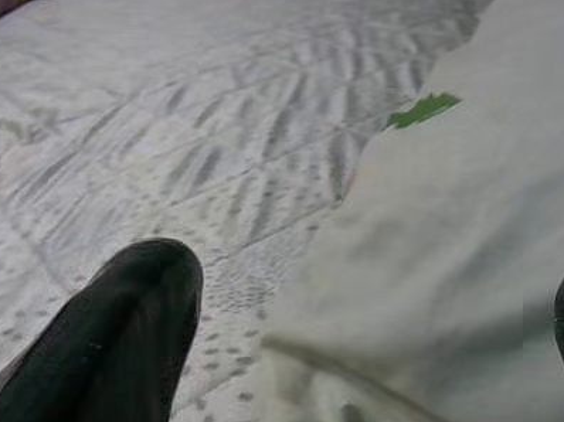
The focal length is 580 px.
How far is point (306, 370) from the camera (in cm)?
29.1
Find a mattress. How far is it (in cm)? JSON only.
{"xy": [204, 109], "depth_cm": 66.4}
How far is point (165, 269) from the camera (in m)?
0.09
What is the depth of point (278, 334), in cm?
29.1
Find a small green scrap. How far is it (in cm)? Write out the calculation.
Pixel: (428, 108)
Opposite edges: (389, 126), (452, 95)
Span in the image = sqrt((452 - 389)**2 + (126 - 95)**2) = 70 px
Actual span ~ 3.6 cm
Distance from the camera = focal length * actual span / span in the image = 580 * 3.6 / 70 = 29.8 cm
